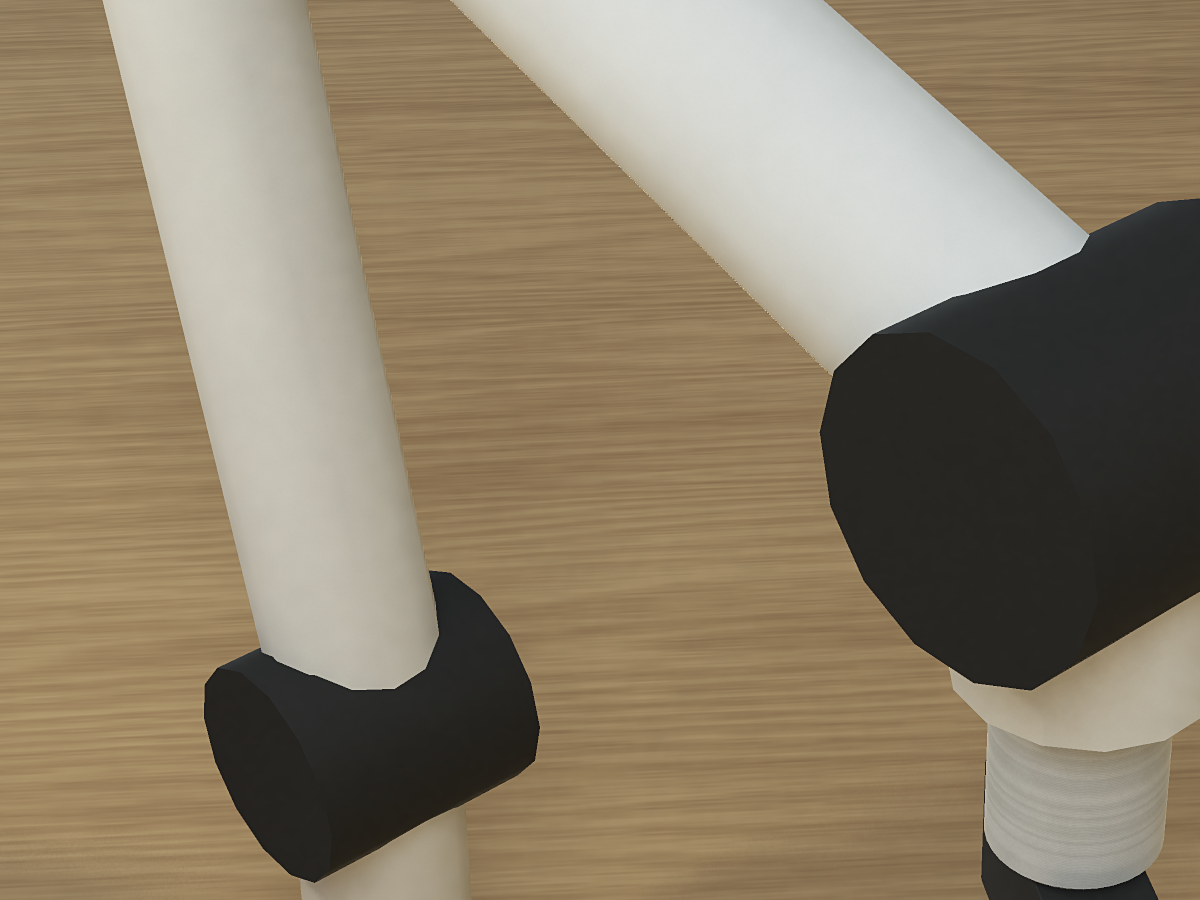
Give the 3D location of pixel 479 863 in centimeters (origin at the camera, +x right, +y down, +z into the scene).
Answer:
(-5.7, 19.5, 126.2)

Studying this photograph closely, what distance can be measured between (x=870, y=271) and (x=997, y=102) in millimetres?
1285

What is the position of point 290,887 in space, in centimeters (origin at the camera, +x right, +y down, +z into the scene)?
(-14.4, 20.4, 125.1)

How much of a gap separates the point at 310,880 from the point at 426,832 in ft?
0.164

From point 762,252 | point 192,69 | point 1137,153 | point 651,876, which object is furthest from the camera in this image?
point 1137,153

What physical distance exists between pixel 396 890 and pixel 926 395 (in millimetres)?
513

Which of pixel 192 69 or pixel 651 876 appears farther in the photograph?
pixel 651 876

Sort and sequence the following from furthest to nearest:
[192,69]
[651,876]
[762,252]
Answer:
[651,876]
[192,69]
[762,252]

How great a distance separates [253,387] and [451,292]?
73.1 cm

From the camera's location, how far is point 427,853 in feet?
3.511

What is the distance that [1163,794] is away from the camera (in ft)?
2.305

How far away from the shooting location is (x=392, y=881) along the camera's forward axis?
42.12 inches

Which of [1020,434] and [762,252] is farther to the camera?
[762,252]

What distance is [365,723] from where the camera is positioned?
1019 millimetres

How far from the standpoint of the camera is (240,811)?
1080 millimetres

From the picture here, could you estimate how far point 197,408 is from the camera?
5.232ft

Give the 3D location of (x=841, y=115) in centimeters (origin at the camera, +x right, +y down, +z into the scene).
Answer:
(6.1, -8.4, 67.3)

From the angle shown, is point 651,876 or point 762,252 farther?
point 651,876

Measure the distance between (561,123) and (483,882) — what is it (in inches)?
30.50

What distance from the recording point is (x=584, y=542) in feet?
4.836

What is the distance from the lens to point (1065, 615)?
0.612 m

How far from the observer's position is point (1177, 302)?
2.055ft

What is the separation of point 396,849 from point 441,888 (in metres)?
0.036
